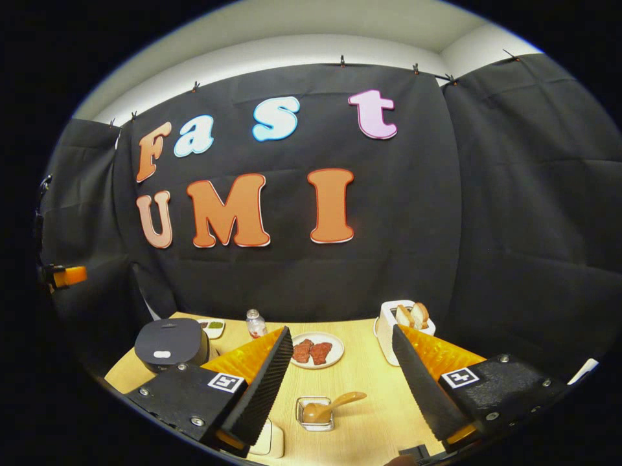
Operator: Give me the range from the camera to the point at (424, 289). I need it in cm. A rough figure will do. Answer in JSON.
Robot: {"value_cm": 79}
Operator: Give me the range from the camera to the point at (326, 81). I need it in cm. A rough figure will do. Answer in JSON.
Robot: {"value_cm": 67}
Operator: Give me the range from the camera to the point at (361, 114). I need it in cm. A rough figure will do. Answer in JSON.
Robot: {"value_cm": 68}
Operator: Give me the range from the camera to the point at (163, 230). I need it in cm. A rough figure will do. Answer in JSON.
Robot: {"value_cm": 83}
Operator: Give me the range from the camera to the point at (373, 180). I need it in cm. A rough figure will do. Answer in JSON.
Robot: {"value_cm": 73}
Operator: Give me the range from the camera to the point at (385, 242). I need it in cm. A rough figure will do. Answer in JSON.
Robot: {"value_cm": 77}
